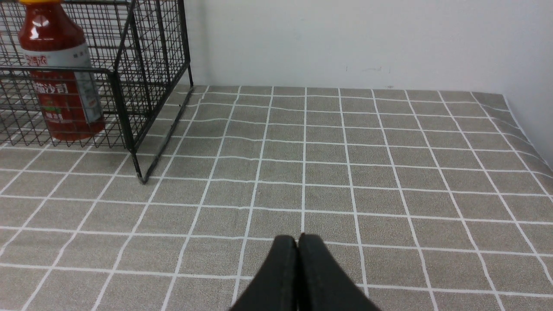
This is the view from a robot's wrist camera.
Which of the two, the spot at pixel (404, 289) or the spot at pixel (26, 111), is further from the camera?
The spot at pixel (26, 111)
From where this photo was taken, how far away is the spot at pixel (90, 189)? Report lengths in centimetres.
39.0 cm
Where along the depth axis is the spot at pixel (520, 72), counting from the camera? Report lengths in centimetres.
54.5 cm
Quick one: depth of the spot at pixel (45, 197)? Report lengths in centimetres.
38.0 cm
